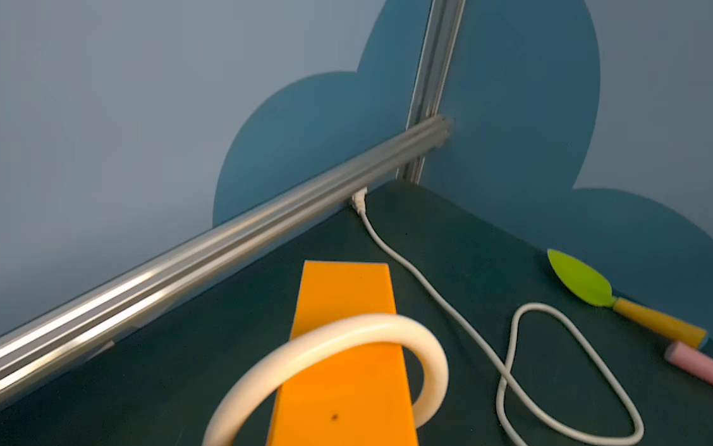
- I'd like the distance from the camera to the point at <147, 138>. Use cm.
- Approximately 37.3 cm.
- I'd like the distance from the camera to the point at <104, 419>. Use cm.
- Approximately 34.1 cm.
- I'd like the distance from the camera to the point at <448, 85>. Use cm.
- Approximately 69.1 cm.
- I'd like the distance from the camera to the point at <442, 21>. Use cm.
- Approximately 63.7 cm.
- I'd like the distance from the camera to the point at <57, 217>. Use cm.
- Approximately 33.8 cm.
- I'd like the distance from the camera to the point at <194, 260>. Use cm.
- Approximately 40.1 cm.
